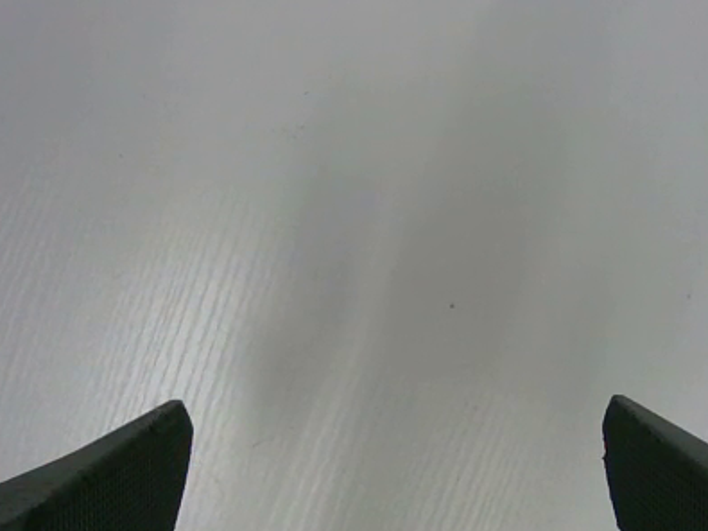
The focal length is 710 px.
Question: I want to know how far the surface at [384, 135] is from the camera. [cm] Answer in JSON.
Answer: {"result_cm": 29.8}

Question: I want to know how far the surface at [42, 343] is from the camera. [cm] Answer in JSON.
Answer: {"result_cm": 28.3}

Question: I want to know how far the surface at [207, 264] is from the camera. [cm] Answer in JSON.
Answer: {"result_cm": 29.0}

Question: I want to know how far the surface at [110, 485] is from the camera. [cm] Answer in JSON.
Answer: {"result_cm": 10.9}

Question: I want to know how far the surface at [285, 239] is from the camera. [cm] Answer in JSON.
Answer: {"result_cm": 29.3}

